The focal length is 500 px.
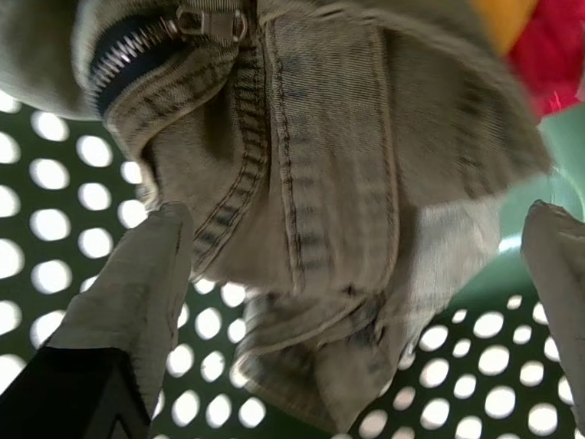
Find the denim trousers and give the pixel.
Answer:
(317, 153)

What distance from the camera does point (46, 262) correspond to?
0.235 metres

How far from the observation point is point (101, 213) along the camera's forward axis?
0.253 meters

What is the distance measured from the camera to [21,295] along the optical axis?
0.221 m

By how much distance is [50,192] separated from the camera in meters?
0.244
